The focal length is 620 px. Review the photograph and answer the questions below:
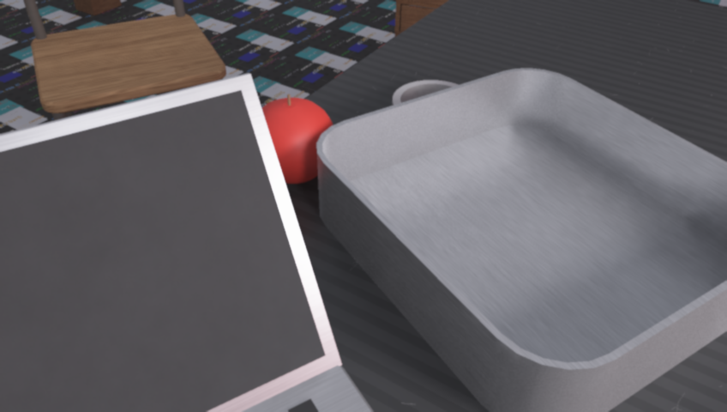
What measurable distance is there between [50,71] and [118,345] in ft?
4.620

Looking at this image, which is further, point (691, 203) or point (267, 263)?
point (691, 203)

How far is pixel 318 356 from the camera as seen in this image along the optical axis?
40.7cm

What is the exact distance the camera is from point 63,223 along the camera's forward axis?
0.341 meters

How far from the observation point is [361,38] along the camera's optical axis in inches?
110.85

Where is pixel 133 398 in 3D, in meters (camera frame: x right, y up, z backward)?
(-0.133, -0.111, -0.357)

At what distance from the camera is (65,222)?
13.43 inches

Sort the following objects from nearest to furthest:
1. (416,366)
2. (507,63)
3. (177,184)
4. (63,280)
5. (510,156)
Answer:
1. (63,280)
2. (177,184)
3. (416,366)
4. (510,156)
5. (507,63)

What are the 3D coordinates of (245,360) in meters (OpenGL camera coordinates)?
(-0.073, -0.096, -0.386)

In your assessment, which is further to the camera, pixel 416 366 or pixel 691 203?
pixel 691 203

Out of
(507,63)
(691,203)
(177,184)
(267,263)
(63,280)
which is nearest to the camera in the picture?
(63,280)

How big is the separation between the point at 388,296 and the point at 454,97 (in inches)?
8.98

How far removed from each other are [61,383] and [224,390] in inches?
3.59

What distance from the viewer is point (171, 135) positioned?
0.365 meters

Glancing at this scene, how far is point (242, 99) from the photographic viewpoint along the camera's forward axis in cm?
38.3

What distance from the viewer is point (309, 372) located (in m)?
0.405

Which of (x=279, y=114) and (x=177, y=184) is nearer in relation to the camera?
(x=177, y=184)

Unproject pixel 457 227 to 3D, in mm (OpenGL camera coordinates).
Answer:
(82, -18, -538)

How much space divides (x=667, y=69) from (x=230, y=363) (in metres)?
0.676

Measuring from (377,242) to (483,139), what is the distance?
240mm

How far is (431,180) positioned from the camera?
590mm

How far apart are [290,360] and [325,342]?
2.6 cm

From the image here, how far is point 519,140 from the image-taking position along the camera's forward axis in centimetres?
64.7
